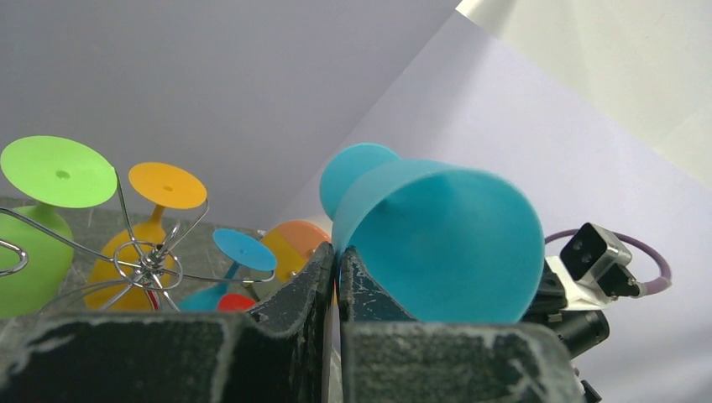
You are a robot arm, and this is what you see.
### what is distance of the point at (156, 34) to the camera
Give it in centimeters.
I'd say 60.4 cm.

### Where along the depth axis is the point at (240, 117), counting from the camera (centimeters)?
Close to 82.5 cm.

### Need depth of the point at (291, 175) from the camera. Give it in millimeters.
Roughly 1078 mm from the viewpoint.

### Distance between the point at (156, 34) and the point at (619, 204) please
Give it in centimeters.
It comes to 97.6 cm.

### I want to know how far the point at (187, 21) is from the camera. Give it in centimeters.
61.8 cm or so.

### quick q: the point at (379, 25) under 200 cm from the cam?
yes

